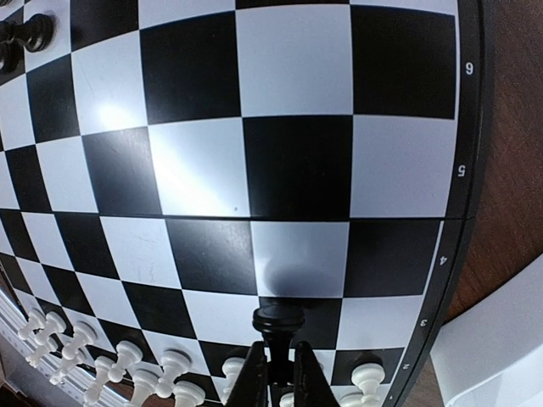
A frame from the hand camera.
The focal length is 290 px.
What's the distance to point (269, 210) from the camera position? Looks like 0.090 m.
Is the camera more than 0.2 m away from point (33, 111)? (Y/N) N
If you measured straight from point (433, 73) to point (138, 126) with a ruler, what would you get? Close to 0.092 m.
